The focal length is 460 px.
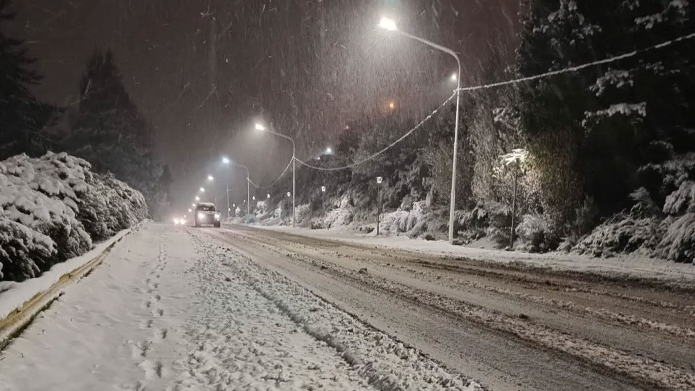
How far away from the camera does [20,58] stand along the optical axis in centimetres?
2711

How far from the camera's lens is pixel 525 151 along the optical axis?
19000mm

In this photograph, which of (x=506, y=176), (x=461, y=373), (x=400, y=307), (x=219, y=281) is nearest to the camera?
(x=461, y=373)

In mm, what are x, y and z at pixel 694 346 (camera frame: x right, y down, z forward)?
(3717, 1617, 4969)

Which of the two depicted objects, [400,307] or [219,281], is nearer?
[400,307]

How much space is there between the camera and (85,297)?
666 centimetres

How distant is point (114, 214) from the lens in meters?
18.9

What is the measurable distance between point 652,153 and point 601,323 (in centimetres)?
1370

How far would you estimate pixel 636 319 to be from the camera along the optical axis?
6.23 m

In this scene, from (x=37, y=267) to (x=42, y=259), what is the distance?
57cm

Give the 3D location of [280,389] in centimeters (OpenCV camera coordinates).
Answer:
(-55, 160, 384)

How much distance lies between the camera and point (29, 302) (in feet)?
16.7

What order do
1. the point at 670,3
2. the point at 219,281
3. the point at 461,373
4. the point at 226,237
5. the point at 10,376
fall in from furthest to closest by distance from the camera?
the point at 226,237
the point at 670,3
the point at 219,281
the point at 461,373
the point at 10,376

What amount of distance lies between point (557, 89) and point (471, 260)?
31.5 feet

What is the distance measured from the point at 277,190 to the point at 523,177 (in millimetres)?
57472

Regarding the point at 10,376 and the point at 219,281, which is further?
the point at 219,281

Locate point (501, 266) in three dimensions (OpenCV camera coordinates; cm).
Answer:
(409, 187, 1229)

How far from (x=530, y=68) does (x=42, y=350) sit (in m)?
21.3

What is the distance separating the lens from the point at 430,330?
19.0 ft

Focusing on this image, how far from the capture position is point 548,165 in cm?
1784

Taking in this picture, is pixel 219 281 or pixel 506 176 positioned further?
pixel 506 176

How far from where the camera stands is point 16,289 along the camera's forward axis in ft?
17.2

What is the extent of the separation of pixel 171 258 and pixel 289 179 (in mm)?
55576
